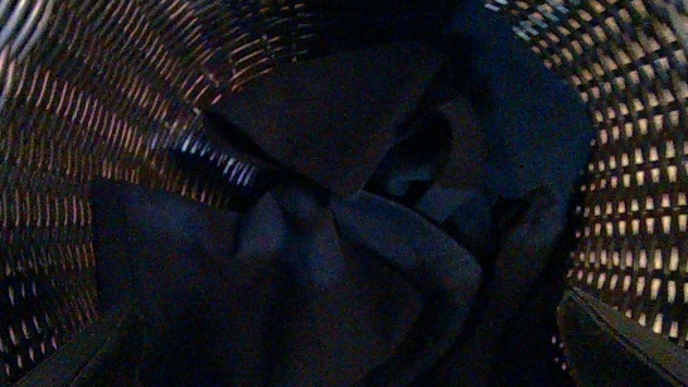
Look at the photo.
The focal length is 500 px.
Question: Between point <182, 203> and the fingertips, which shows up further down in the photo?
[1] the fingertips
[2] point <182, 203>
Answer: 1

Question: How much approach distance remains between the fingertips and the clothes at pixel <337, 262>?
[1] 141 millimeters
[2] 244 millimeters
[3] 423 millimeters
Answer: 1

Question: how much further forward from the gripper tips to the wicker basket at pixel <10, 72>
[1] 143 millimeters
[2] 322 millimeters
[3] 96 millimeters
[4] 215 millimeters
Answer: 1

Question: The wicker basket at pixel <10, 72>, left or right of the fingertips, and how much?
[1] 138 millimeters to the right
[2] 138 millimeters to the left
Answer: 2

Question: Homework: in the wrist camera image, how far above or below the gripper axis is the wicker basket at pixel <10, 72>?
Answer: 4 millimeters up

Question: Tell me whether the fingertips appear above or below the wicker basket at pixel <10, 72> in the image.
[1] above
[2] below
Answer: 2

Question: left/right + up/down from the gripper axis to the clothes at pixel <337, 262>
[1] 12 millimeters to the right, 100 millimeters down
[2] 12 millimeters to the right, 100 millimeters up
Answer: 1

